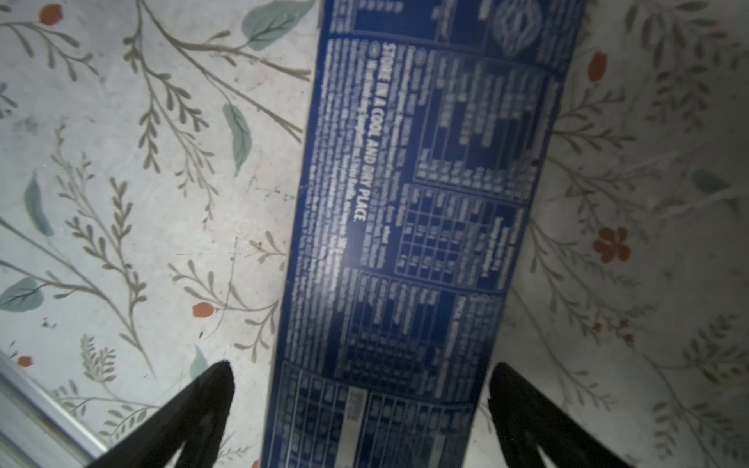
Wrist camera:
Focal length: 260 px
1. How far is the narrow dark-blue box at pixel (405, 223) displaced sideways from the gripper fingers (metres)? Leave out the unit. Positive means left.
-0.011
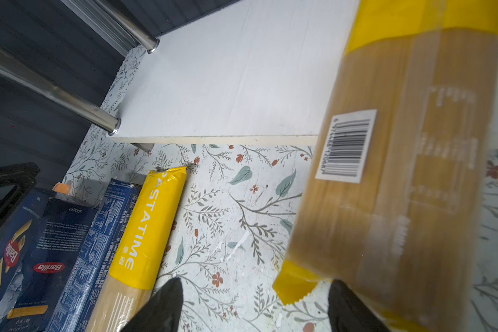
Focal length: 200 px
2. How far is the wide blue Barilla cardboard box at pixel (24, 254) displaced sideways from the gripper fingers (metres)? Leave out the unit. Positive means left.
0.350
